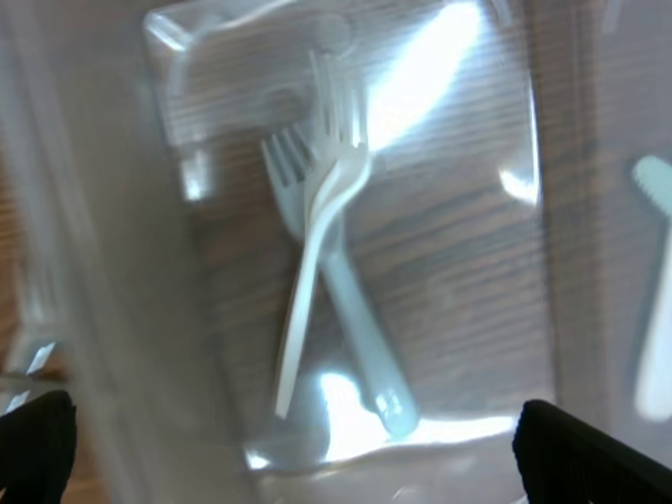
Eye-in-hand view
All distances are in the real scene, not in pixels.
Any idea how far pixel (588, 133) is from pixel (321, 356)?
=> Pixel (588, 133) and pixel (321, 356) are 161 mm apart.
Estimate how far pixel (303, 21) lies from pixel (312, 168) in the physical scene.
=> The segment joining pixel (312, 168) and pixel (303, 21) has a length of 63 mm.
How far is pixel (223, 23) away from pixel (653, 220)?
=> Between pixel (223, 23) and pixel (653, 220), the distance is 215 mm.
Estimate the camera's range to pixel (588, 133).
=> In this image, the depth of pixel (588, 133) is roughly 212 mm.
What's the camera's distance to pixel (321, 356)?
=> The z-distance from the camera to pixel (321, 356) is 230 mm.
